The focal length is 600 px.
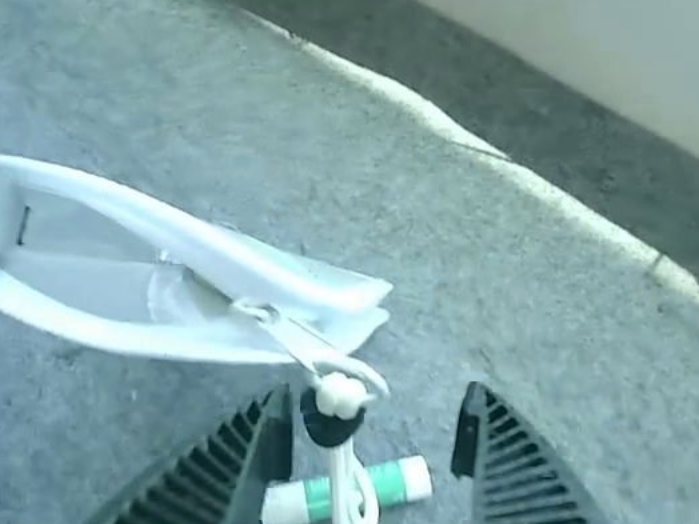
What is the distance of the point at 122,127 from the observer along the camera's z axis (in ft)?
1.425

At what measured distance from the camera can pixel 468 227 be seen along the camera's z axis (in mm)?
386

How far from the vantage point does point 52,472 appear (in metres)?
0.295

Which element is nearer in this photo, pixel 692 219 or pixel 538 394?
pixel 538 394

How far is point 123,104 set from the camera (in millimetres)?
448

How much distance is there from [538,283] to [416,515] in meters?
0.156

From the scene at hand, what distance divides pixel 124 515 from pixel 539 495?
6.2cm

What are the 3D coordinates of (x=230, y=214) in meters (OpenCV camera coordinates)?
(-0.078, -0.031, 0.390)

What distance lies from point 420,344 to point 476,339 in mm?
32

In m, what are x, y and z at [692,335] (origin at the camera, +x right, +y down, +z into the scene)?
(0.194, 0.042, 0.345)

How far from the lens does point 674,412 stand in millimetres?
318

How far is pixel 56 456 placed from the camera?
30.0 cm

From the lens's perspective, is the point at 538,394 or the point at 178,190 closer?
the point at 538,394

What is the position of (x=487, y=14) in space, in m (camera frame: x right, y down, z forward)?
(0.109, -0.195, 0.487)

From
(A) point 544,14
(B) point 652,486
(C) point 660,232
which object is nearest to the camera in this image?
(B) point 652,486

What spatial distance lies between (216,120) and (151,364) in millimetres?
195

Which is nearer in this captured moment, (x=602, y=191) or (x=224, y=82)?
(x=602, y=191)

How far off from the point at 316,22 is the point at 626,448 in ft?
1.292

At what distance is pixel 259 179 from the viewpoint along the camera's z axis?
40.8cm

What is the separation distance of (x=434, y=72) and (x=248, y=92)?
5.63 inches

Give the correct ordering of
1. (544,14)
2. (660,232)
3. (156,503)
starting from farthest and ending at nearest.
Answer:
(544,14), (660,232), (156,503)

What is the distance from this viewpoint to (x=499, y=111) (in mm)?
449

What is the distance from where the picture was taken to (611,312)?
0.353 m
